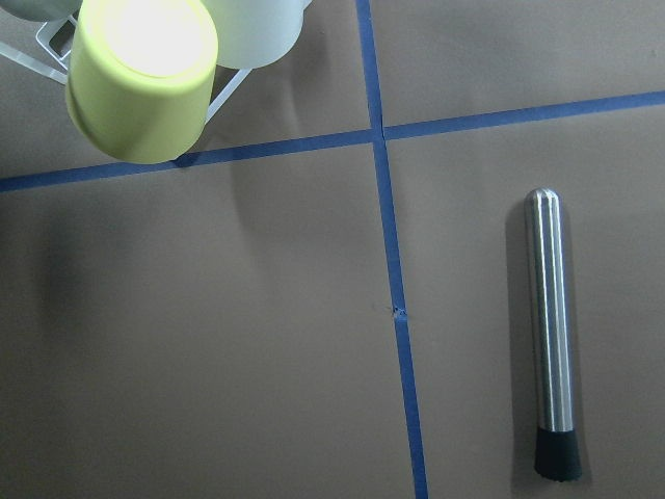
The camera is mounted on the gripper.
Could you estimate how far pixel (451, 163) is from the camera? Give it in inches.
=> 14.0 in
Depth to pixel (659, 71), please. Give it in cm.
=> 34.8 cm
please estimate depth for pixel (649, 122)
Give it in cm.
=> 35.0 cm
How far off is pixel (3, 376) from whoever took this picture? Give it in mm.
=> 373 mm
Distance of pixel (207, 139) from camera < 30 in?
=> yes
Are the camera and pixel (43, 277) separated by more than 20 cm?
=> yes
